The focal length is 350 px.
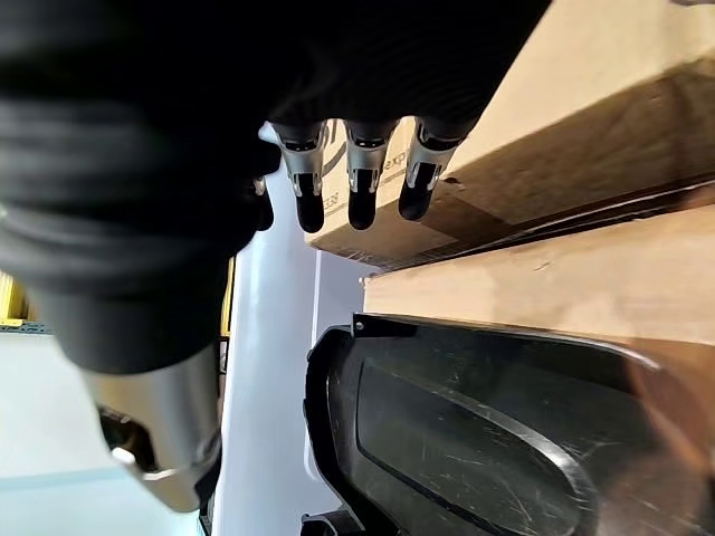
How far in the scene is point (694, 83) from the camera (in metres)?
0.11

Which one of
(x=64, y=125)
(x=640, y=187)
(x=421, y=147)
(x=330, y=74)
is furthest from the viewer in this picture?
(x=640, y=187)

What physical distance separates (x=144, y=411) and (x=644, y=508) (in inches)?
7.09

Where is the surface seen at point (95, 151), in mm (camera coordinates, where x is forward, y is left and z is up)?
(43, 30, 16)

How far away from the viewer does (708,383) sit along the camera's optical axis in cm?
13.0

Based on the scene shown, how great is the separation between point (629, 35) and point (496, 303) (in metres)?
0.13

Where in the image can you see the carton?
[603,112]

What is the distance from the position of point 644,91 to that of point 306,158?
0.386 feet

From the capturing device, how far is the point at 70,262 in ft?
0.16

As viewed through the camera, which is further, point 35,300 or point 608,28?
point 608,28

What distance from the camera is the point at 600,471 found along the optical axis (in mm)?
147

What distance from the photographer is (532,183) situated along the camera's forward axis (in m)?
0.18

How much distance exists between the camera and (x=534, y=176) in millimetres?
179

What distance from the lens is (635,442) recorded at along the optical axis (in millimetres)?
140

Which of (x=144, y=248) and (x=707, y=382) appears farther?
(x=707, y=382)

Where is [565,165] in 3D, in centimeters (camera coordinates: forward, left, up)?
(16.7, -10.6, 5.6)

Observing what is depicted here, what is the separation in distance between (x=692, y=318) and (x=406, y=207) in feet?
0.41

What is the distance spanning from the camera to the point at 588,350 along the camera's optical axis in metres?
0.15
